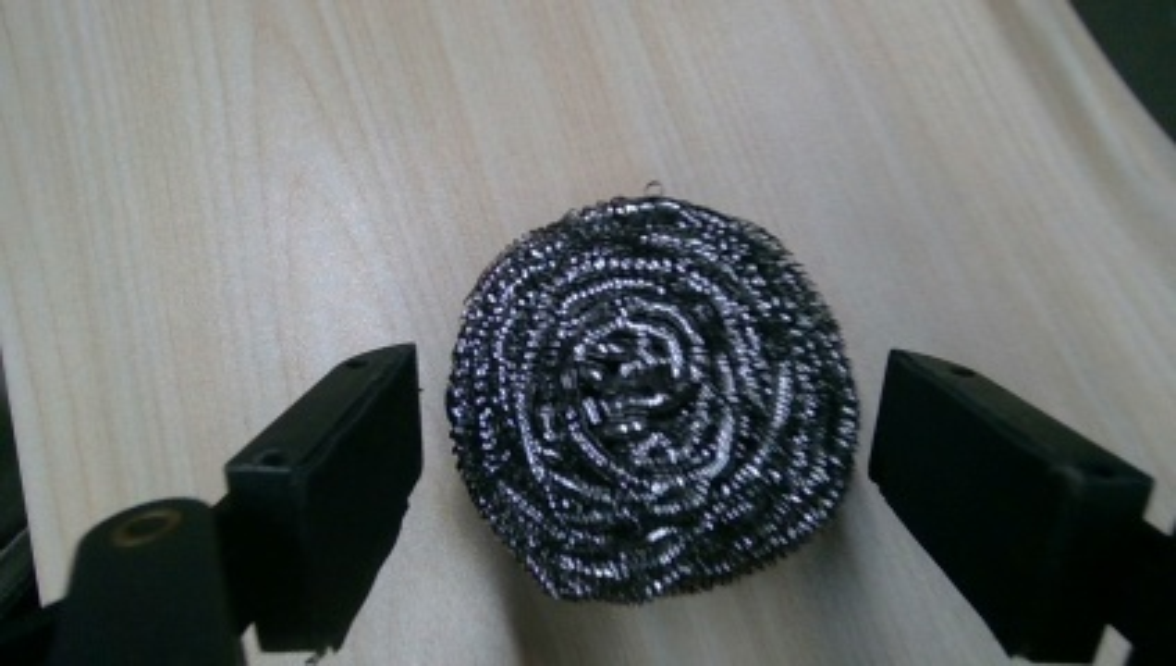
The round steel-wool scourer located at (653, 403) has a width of 5.7 centimetres.
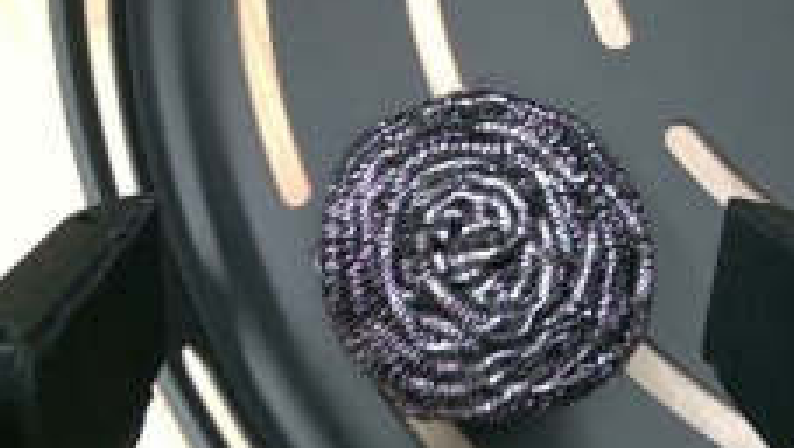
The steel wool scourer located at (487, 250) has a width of 5.4 centimetres.
